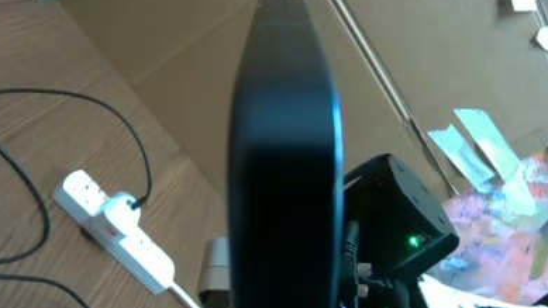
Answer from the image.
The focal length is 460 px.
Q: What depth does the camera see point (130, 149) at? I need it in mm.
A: Roughly 818 mm from the viewpoint.
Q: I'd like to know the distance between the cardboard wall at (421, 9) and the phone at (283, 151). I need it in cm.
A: Roughly 91.7 cm in a straight line.
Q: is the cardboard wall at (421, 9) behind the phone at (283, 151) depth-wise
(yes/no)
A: Yes.
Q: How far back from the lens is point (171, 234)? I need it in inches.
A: It's about 30.5 in away.
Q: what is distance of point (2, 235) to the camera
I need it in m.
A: That's 0.495 m.
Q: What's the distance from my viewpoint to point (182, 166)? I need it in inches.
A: About 37.5 in.
